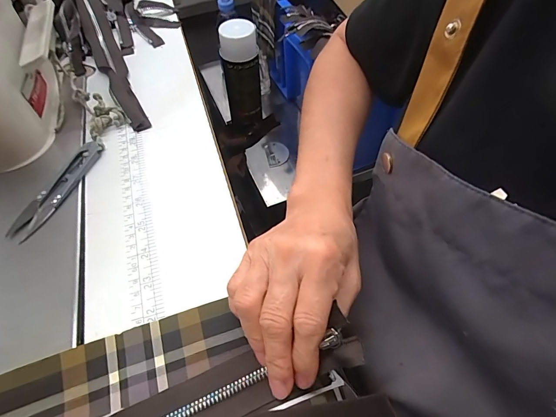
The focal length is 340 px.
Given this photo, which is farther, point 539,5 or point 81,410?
point 81,410

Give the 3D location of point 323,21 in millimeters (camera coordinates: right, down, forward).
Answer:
(71, -288, 531)

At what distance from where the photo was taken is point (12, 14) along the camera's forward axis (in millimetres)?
330

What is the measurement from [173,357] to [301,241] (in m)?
0.111

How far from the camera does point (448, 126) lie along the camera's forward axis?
19.9 cm

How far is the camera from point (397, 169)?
0.226m

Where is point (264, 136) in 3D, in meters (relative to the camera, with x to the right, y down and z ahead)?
(-0.026, -0.142, 0.686)

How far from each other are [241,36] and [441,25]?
1.333 ft

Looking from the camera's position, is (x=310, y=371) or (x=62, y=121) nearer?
(x=310, y=371)

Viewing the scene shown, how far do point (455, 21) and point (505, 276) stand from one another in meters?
0.147

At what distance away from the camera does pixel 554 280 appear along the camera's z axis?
0.491ft

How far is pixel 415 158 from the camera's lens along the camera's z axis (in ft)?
0.676

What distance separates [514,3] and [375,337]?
8.71 inches

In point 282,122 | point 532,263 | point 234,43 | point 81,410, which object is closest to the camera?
point 532,263

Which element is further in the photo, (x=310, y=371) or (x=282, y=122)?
(x=282, y=122)

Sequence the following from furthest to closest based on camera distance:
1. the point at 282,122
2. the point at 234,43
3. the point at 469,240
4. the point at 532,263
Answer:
the point at 282,122
the point at 234,43
the point at 469,240
the point at 532,263

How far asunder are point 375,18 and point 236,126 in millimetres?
415

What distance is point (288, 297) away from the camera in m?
0.193

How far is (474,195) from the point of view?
0.170 metres

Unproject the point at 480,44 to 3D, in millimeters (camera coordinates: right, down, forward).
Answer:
(112, -91, 191)

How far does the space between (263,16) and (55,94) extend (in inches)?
17.52

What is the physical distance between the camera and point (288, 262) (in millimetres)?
196

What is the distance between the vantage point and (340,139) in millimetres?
286
